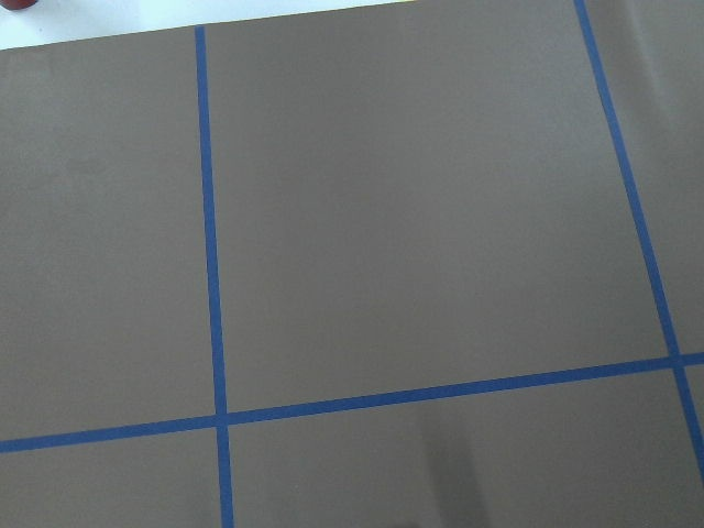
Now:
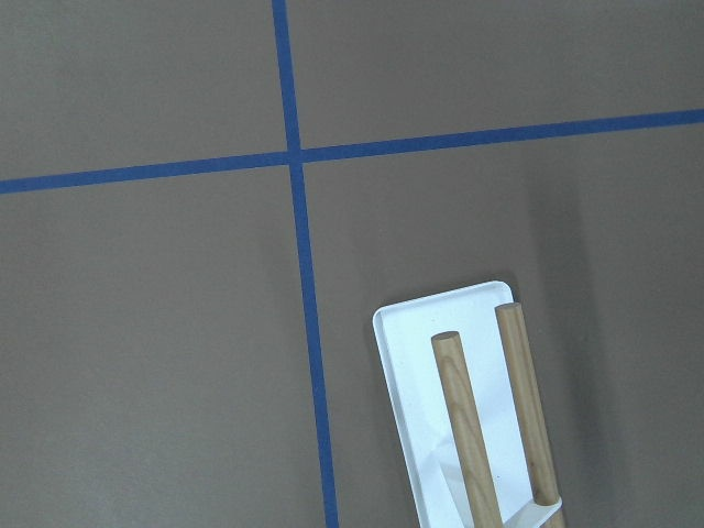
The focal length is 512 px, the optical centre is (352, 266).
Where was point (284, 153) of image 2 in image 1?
[212, 417]
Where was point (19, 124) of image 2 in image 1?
out of view
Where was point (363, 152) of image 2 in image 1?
[281, 414]
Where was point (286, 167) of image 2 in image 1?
[213, 430]
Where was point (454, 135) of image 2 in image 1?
[359, 398]
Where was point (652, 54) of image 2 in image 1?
[520, 326]
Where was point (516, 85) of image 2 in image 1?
[409, 354]
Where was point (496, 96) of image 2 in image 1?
[393, 364]
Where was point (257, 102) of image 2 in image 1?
[192, 374]
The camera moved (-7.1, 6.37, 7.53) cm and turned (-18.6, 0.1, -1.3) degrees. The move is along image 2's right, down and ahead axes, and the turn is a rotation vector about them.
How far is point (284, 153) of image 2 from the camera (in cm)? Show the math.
In image 1: (212, 417)
Lens distortion: small
With the camera's turn undone = (212, 417) rotated by (18.6, -0.1, 1.3) degrees = (215, 244)
Parallax in y = 244 - 153 = 91 px
Pixels from centre = 244 - 266 = -22 px
Depth = (focal length * move down - pixels from centre * move ahead) / parallax = (512 * 6.37 - (-22) * 7.53) / 91 = (3261.44 - (-165.66)) / 91 = 3427.1 / 91 = 37.7 cm
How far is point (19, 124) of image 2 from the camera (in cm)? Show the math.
In image 1: out of view, so can't triangulate
Depth ~ 37.7 cm
